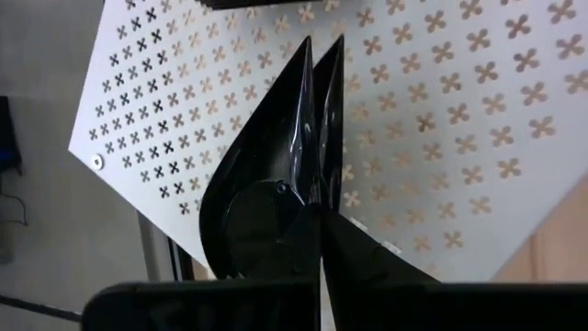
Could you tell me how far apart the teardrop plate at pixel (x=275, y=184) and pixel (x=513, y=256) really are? approximately 9.2 centimetres
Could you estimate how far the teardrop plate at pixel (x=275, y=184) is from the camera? approximately 12.3 centimetres
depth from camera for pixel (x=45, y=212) approximately 205.7 centimetres
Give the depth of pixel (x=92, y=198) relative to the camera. approximately 184.8 centimetres
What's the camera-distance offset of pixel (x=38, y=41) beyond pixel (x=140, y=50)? approximately 169.2 centimetres
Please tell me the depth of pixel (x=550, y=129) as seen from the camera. approximately 9.7 centimetres
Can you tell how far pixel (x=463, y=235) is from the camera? approximately 11.2 centimetres
